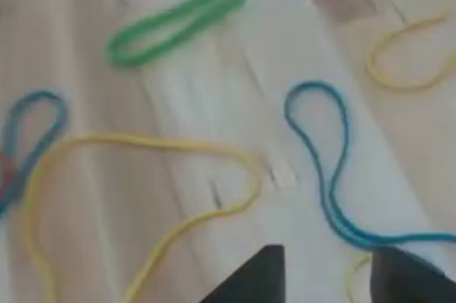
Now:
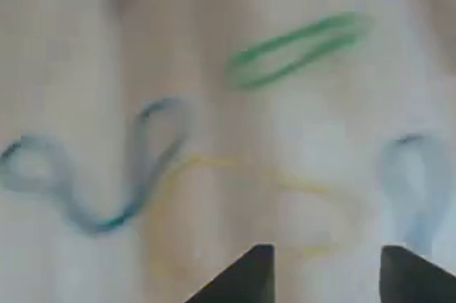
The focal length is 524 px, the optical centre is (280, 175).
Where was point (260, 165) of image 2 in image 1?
[146, 137]
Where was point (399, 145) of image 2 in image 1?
[292, 94]
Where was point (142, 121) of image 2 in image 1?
[14, 115]
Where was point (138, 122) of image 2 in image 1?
[10, 118]
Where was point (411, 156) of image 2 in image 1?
[307, 104]
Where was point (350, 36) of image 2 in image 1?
[234, 0]
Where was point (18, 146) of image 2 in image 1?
out of view
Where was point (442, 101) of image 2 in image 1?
[333, 47]
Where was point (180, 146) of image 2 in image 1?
[58, 133]
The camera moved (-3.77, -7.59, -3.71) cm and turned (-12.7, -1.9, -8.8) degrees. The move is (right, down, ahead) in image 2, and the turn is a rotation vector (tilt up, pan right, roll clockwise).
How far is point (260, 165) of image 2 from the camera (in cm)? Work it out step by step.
Match in image 1: (146, 137)
Lens distortion: small
Without the rotation = (146, 137) rotated by (12.7, 1.9, 8.8) degrees = (175, -2)
Disparity in y = -2 − 165 = -167 px
Pixels from centre = -2 − 175 = -177 px
Depth = (focal length × move down − pixels from centre × move ahead) / disparity = (524 × (-7.59) − (-177) × (-3.71)) / (-167) = (-3977.16 − 656.67) / (-167) = -4633.83 / (-167) = 27.7 cm
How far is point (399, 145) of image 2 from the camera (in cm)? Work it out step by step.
Match in image 1: (292, 94)
Lens distortion: small
Without the rotation = (292, 94) rotated by (12.7, 1.9, 8.8) degrees = (333, -27)
Disparity in y = -27 − 145 = -172 px
Pixels from centre = -27 − 175 = -202 px
Depth = (focal length × move down − pixels from centre × move ahead) / disparity = (524 × (-7.59) − (-202) × (-3.71)) / (-172) = (-3977.16 − 749.42) / (-172) = -4726.58 / (-172) = 27.5 cm
